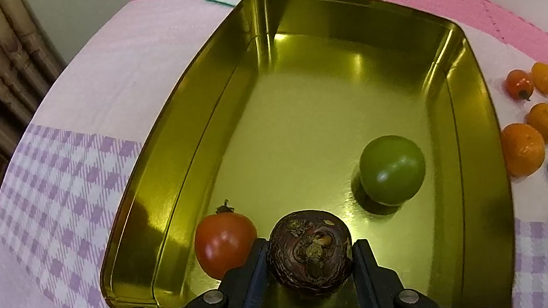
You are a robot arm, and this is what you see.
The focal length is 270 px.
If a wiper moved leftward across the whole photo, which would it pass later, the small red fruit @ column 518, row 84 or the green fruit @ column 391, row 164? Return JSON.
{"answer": "the green fruit"}
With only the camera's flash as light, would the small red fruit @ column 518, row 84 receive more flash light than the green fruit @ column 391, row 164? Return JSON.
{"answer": "no"}
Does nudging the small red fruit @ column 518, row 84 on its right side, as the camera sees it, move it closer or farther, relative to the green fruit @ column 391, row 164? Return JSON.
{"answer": "closer"}
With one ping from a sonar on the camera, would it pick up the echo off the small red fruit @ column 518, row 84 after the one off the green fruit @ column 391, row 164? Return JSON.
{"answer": "yes"}
